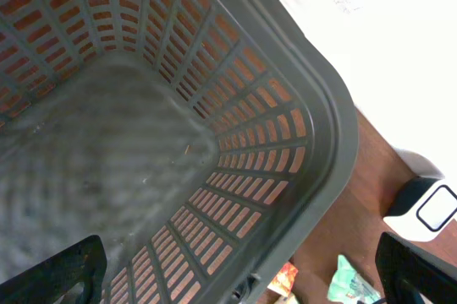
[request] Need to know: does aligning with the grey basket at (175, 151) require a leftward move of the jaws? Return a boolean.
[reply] true
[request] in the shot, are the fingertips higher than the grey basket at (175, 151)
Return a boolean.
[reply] False.
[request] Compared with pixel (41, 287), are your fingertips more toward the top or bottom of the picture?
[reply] The fingertips are nearer the top of the picture than pixel (41, 287).
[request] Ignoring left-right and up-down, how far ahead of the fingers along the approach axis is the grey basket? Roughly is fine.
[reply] Around 12 inches to go.
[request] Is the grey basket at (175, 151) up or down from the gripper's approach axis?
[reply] Go down.
